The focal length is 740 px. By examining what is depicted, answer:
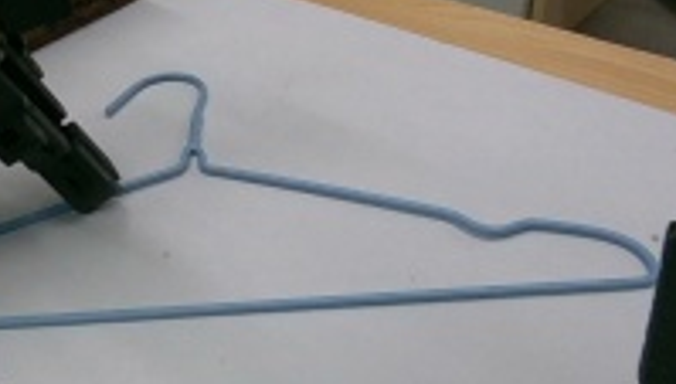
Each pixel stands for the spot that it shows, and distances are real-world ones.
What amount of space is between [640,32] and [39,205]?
5.362 feet

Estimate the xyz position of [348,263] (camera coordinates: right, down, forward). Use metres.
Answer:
(0.004, 0.032, 0.327)

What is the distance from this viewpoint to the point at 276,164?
0.384 metres

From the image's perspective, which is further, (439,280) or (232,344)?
(439,280)

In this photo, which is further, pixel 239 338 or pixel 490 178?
pixel 490 178

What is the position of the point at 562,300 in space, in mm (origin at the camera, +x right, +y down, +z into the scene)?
(89, 44, 311)

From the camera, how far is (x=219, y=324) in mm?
298

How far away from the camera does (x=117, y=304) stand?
307mm

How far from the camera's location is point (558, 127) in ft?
1.332

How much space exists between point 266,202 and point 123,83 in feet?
0.500

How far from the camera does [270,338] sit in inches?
11.56

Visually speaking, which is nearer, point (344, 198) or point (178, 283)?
point (178, 283)

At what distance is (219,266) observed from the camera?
0.324m

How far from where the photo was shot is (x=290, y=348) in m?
0.290

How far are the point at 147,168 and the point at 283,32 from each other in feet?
0.536

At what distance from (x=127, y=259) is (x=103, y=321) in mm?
37

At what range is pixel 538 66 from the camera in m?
0.495
